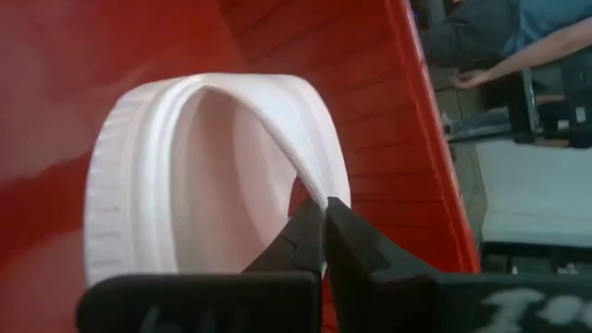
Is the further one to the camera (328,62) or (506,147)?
(506,147)

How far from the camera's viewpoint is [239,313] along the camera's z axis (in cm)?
3.5

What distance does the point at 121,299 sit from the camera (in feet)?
0.111

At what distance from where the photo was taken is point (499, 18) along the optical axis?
4.591 feet

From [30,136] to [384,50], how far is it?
11.98 inches

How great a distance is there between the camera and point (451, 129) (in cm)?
331.5

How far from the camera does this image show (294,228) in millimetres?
79

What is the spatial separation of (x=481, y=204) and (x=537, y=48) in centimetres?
371.1

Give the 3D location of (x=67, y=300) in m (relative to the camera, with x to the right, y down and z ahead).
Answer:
(-0.188, 0.110, 0.244)

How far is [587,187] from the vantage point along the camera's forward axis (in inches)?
144.05

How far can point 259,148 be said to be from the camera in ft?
0.455

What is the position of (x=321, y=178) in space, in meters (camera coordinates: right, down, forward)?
(0.010, 0.005, 0.111)

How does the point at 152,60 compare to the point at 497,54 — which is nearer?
the point at 152,60

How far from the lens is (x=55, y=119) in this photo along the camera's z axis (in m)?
0.249

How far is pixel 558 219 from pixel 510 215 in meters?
0.527

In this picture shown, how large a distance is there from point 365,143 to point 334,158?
0.699 ft

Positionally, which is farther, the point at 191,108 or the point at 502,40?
the point at 502,40
